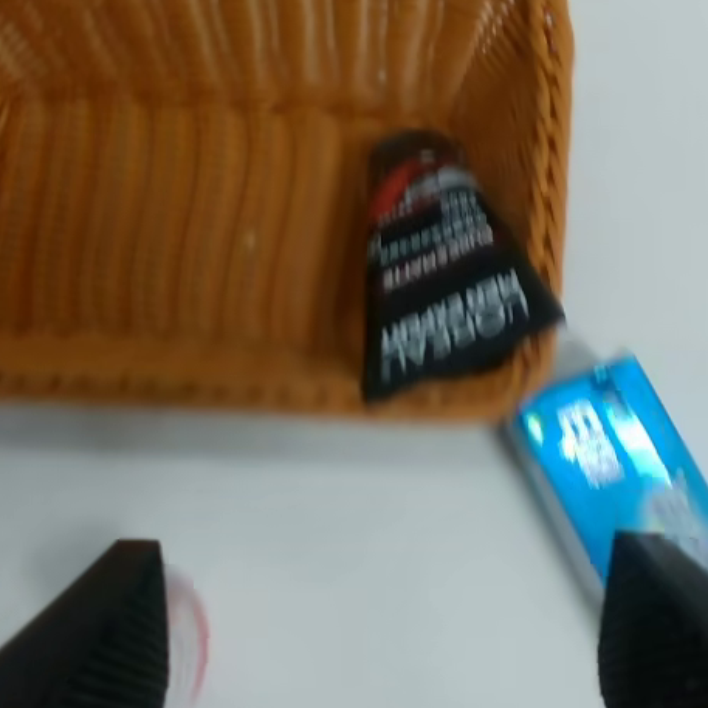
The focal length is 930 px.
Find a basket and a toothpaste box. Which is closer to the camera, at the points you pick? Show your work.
Basket: pixel (121, 178), depth ≈ 44.3 cm
Toothpaste box: pixel (609, 465), depth ≈ 37.1 cm
Compare the depths: 37.1 < 44.3
Answer: toothpaste box
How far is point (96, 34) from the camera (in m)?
0.414
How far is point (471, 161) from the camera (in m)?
0.417
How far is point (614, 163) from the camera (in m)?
0.434
